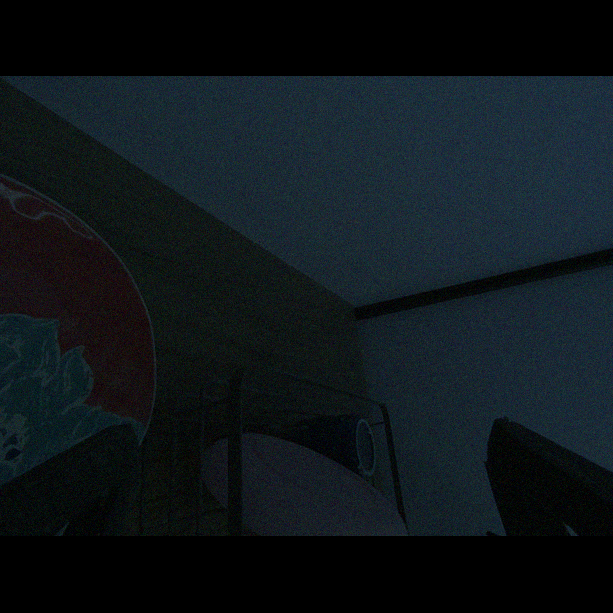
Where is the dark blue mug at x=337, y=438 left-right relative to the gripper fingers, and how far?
1.3 inches to the right
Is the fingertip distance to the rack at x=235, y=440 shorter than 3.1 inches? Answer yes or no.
no
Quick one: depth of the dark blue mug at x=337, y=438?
roughly 18.5 inches
